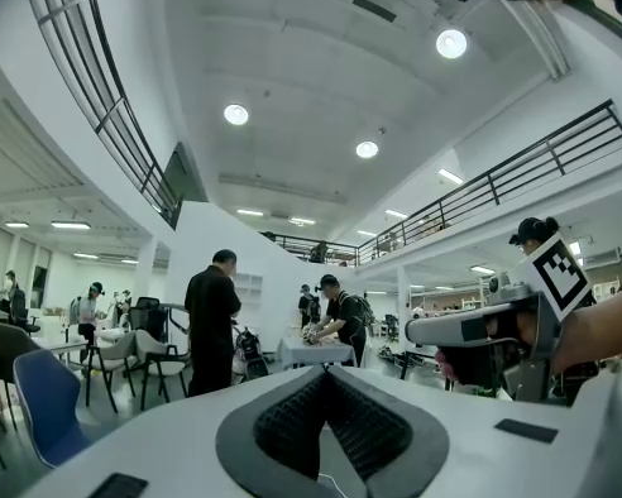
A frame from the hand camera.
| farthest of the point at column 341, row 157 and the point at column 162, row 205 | point at column 341, row 157 |
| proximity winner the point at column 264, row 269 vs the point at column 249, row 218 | point at column 264, row 269 |
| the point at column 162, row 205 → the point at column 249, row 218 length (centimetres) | 587 |
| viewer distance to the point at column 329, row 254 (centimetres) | 809 |
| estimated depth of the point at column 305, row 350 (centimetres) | 203 |
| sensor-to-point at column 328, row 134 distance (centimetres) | 583 |
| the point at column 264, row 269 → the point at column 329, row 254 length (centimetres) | 355 |
